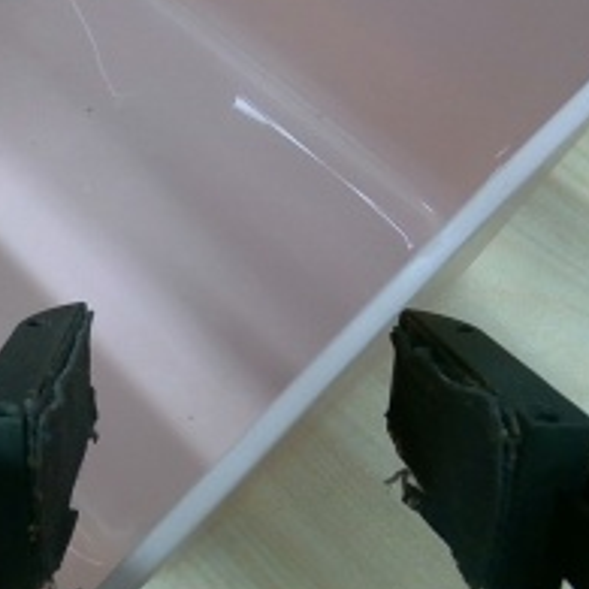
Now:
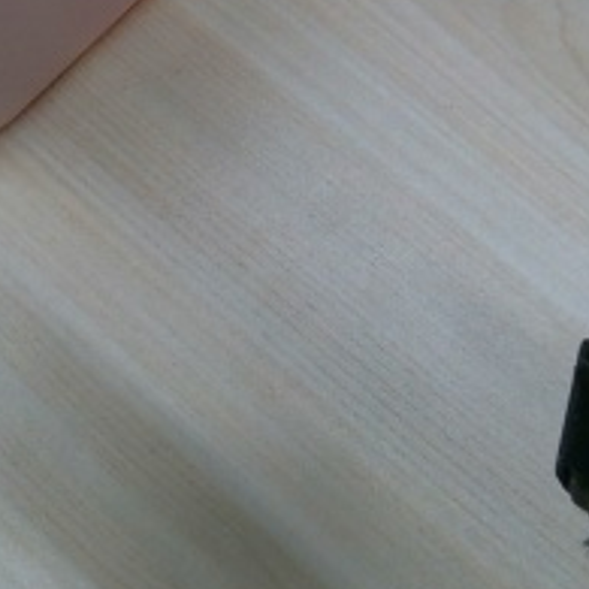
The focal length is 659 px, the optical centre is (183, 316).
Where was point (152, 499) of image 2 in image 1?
out of view
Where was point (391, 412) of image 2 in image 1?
out of view
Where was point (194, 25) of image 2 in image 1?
[340, 453]
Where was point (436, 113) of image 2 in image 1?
hidden
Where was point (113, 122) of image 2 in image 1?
[267, 547]
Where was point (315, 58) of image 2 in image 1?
hidden
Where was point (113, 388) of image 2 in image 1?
out of view
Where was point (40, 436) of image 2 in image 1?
out of view
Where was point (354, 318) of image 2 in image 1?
out of view
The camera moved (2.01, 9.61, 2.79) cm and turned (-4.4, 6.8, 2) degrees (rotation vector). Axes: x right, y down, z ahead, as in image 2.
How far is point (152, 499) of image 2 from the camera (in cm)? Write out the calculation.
Same point in image 1: out of view, so can't triangulate
Estimated depth ≈ 13.8 cm
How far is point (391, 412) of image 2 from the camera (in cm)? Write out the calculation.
Same point in image 1: out of view, so can't triangulate
Estimated depth ≈ 14.2 cm
